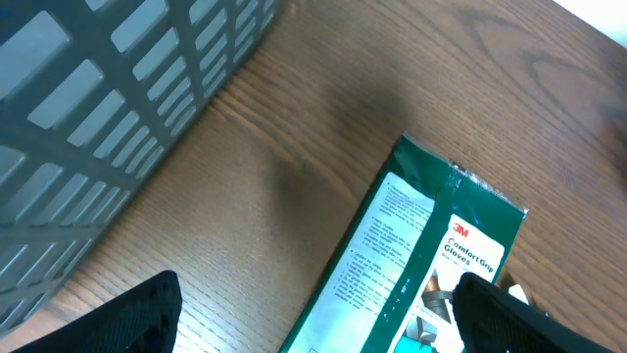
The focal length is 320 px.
What's the lateral misalignment of the package relative to the jaws?
1. 105 millimeters right
2. 105 millimeters left
1. 105 millimeters right
Along the gripper's forward direction, how far do the fingertips have left to the grey basket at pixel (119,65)?
1. 12 millimeters
2. 54 millimeters
3. 26 millimeters
4. 113 millimeters
2. 54 millimeters
lateral/vertical alignment correction for the grey basket
1. 73 millimeters right / 58 millimeters down
2. 73 millimeters left / 58 millimeters down
3. 73 millimeters right / 58 millimeters up
4. 73 millimeters left / 58 millimeters up
4. 73 millimeters left / 58 millimeters up
How far forward, along the gripper's axis, is the package from the tips of the jaws?
1. 162 millimeters
2. 75 millimeters
1. 162 millimeters
